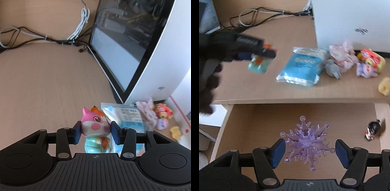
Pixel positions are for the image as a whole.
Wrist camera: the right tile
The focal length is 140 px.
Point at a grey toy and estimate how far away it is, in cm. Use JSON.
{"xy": [332, 69], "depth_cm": 29.3}
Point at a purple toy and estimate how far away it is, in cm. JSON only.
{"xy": [364, 70], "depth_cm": 28.9}
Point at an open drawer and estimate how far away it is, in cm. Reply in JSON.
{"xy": [386, 114], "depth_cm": 28.8}
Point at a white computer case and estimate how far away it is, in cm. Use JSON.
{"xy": [358, 14], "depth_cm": 24.2}
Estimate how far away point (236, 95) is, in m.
0.312
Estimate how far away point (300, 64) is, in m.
0.292
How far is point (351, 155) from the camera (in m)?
0.092
